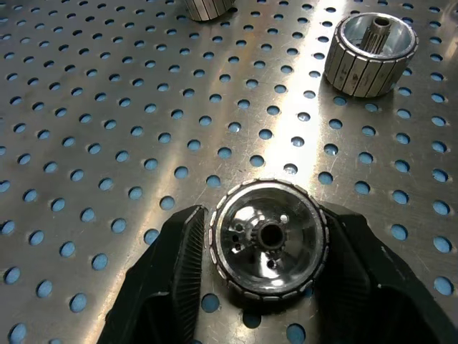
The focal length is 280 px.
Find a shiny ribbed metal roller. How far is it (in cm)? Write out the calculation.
Pixel: (268, 239)
Opposite edges: (268, 179), (268, 300)
Size in pixels = 300 - 179 = 121 px
True size ≈ 4.0 cm
Depth = focal length * true size / size in pixels = 280 * 4.0 / 121 = 9.3 cm
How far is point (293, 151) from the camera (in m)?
0.132
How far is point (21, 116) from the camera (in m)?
0.154
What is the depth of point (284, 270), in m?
0.091
